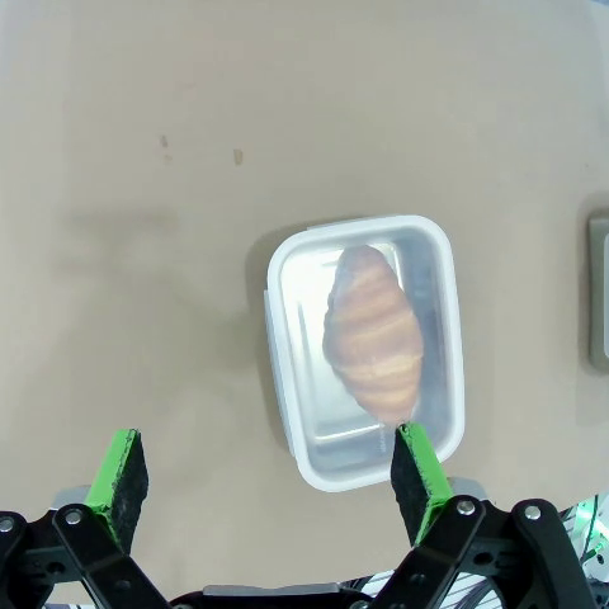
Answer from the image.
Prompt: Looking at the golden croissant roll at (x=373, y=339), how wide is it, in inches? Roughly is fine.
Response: 3 in

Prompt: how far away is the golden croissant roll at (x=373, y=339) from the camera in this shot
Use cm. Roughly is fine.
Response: 34 cm

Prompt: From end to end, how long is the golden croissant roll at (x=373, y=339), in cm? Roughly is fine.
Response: 13 cm

